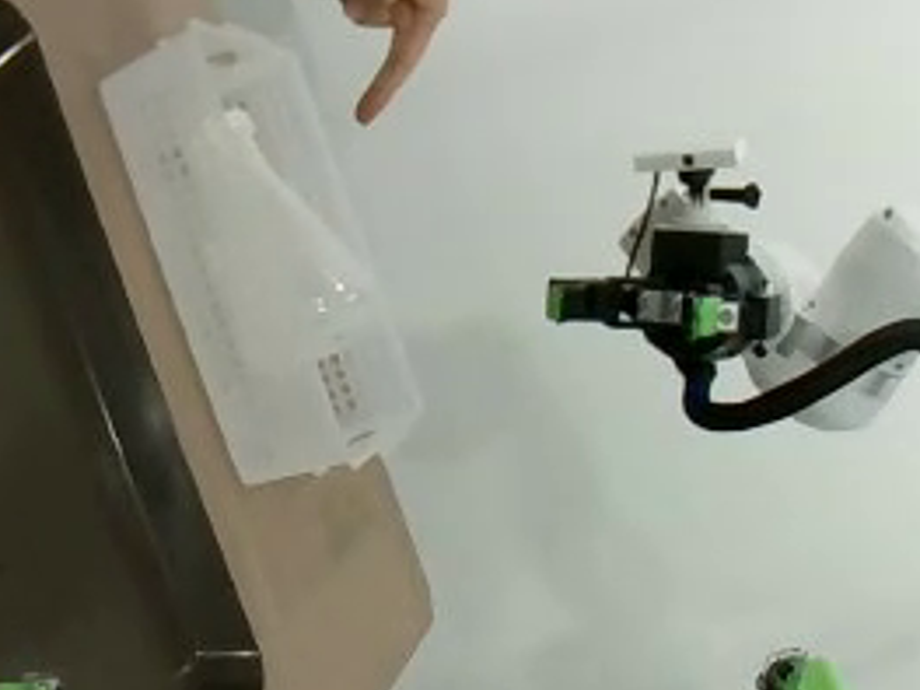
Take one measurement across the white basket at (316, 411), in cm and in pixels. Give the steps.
True size ≈ 27.2 cm
Edges: (182, 32), (339, 464)
Size in the image = sqrt((339 - 182)^2 + (464 - 32)^2) = 460 px
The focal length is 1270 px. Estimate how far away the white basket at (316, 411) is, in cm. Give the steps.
Depth = focal length * true size / size in the image = 1270 * 27.2 / 460 = 75.1 cm
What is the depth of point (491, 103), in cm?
159.4
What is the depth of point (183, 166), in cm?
73.6
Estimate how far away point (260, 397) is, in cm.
75.1
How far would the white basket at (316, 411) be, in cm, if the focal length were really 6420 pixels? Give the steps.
Depth = focal length * true size / size in the image = 6420 * 27.2 / 460 = 379.6 cm
